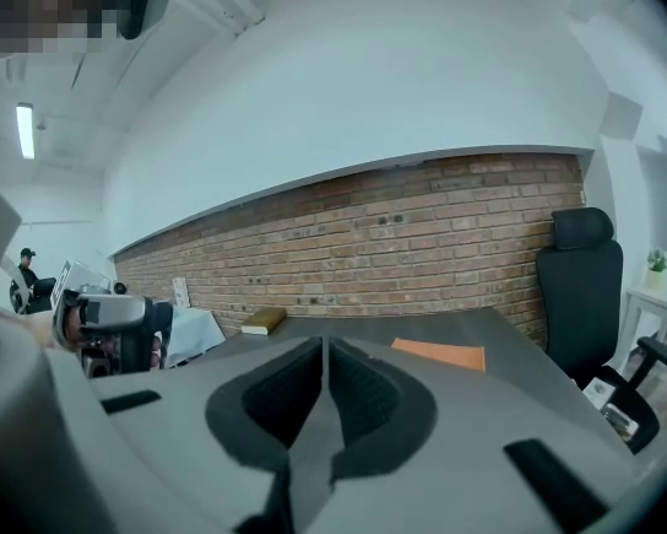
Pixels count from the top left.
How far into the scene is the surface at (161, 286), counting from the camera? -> 57.3 inches
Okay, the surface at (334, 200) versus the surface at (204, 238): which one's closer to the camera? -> The surface at (334, 200)
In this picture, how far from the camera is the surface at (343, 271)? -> 34.0 inches
